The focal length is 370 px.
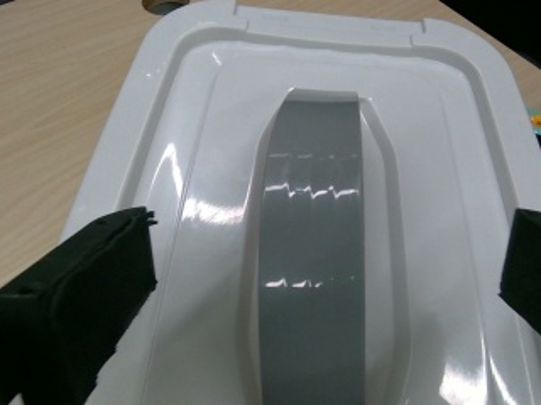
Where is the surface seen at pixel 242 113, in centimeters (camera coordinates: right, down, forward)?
(-1.6, -5.3, 21.9)

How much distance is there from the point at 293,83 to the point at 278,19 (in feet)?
0.168

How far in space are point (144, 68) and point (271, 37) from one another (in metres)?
0.082

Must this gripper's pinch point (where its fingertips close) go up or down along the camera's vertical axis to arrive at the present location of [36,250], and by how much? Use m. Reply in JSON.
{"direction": "down", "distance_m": 0.026}

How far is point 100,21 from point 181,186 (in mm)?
279

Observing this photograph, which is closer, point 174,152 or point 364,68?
point 174,152

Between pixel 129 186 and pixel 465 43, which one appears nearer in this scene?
pixel 129 186

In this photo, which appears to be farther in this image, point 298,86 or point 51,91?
point 51,91

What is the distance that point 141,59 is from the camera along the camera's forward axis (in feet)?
0.744

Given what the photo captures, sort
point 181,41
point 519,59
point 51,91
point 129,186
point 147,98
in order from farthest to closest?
1. point 519,59
2. point 51,91
3. point 181,41
4. point 147,98
5. point 129,186

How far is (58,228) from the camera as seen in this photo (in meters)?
0.270

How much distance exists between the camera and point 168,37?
0.235 m

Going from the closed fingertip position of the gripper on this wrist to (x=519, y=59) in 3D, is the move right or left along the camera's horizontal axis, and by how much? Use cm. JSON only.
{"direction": "right", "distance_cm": 24.0}

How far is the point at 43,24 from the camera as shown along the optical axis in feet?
1.230

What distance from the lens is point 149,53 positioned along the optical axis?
9.03 inches

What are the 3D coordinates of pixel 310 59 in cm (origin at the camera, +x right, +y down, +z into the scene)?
(2.6, -9.3, 23.8)

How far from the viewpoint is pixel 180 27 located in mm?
239

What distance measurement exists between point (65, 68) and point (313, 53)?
9.50 inches

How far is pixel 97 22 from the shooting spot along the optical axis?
0.377m

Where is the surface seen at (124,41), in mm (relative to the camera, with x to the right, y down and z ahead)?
(-141, -156, 364)

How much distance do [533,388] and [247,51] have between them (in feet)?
0.772

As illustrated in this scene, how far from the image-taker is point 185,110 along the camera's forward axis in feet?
0.722

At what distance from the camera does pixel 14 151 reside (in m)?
0.302

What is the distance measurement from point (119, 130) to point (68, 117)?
0.150 m

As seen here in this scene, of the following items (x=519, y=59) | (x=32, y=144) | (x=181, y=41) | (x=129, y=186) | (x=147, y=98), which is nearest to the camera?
(x=129, y=186)

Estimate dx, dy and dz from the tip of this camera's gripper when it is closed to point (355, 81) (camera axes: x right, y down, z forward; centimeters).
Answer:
(3.7, -8.5, 11.8)

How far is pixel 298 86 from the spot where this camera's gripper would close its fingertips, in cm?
14.0
